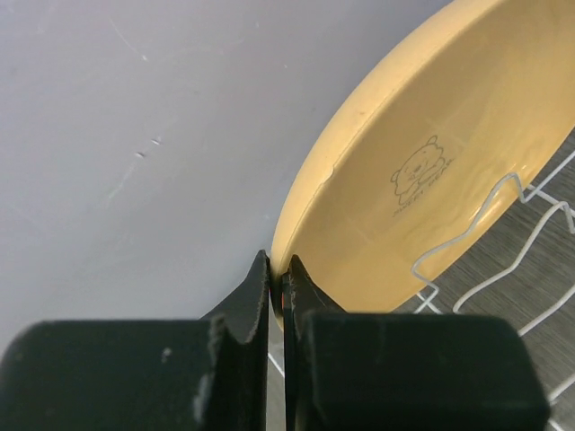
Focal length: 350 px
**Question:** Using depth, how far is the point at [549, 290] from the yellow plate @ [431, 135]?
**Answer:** Straight line: 17.1 centimeters.

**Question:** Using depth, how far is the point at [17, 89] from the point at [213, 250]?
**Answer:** Straight line: 21.2 centimeters.

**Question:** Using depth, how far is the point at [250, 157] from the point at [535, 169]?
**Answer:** Straight line: 20.6 centimeters.

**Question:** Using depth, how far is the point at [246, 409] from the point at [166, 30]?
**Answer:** Straight line: 21.0 centimeters.

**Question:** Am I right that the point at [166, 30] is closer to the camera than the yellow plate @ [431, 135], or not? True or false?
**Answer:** false

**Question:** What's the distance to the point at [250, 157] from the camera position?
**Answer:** That's 30.6 centimeters.

